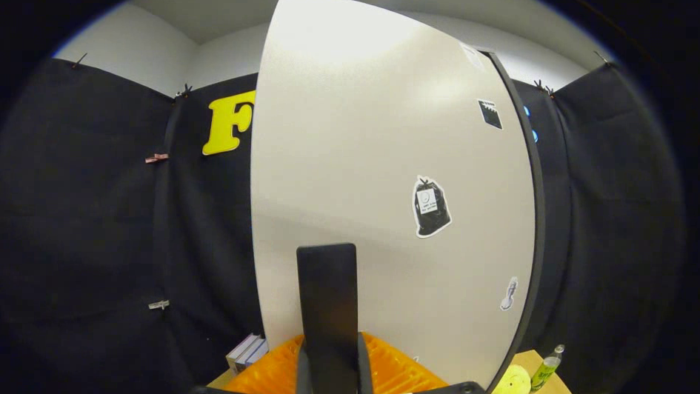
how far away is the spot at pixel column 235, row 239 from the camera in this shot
82 cm.
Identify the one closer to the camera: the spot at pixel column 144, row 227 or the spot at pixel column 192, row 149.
The spot at pixel column 144, row 227.
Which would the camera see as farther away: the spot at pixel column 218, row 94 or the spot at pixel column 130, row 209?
The spot at pixel column 218, row 94.
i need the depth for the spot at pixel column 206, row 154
88 cm.
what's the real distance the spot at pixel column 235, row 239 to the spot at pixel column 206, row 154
44 cm.
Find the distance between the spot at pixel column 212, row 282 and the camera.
77 cm.
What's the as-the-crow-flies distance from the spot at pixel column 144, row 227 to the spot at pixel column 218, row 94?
76 cm.
